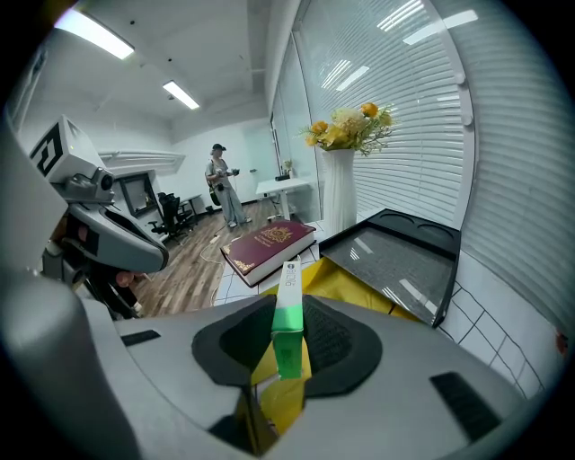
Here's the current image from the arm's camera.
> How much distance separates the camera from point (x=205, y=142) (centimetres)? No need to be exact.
328 centimeters
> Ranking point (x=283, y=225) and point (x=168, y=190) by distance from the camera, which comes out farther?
point (x=168, y=190)
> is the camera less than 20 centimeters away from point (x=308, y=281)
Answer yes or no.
no
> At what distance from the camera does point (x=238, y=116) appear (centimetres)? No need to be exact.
316 centimeters
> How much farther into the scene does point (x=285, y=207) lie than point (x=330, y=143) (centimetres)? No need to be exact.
144 centimeters
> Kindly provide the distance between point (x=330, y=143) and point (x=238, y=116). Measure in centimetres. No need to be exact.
457 centimeters
